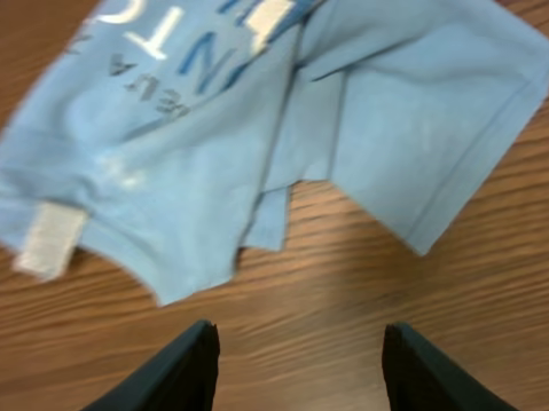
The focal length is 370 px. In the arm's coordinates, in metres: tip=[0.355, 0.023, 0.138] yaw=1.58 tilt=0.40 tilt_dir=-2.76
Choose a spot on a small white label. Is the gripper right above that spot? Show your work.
Small white label: at (41, 261)
Where the gripper would land: (335, 247)
Gap right in the picture: about -0.195 m
Gap up in the picture: about -0.012 m
Picture right, in the arm's axes = (cos(yaw), sin(yaw)) = (cos(1.58), sin(1.58)) = (-0.009, 1.000)
Picture up, in the arm's axes = (-sin(yaw), cos(yaw)) = (-1.000, -0.009)
Move = gap right * picture right + gap up * picture up = -0.195 * (-0.009, 1.000) + (-0.012) * (-1.000, -0.009) = (0.014, -0.195) m
Target = tip + move = (0.355, 0.023) + (0.014, -0.195) = (0.369, -0.172) m
Distance to move = sqrt(0.014^2 + (-0.195)^2) = 0.196 m
Lined up (within 0.02 m)? 0.196 >= 0.02, so no
